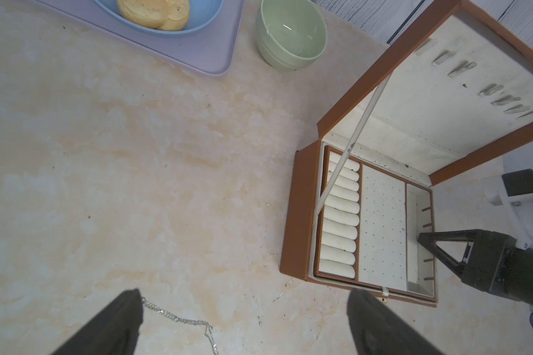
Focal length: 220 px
[request] Looking through the gripper camera, what's the vertical distance between the gripper's aim line and the small green bowl @ 291,26? (in millimetres)
[reply] up: 116
[request] After a 900 millimeters push forward along its pointing axis, is the end effector still shy of the small green bowl @ 291,26?
[reply] no
[request] Exercise: find the lateral displacement from the fingertips to the small green bowl @ 291,26. (in millimetres)
[reply] right: 89
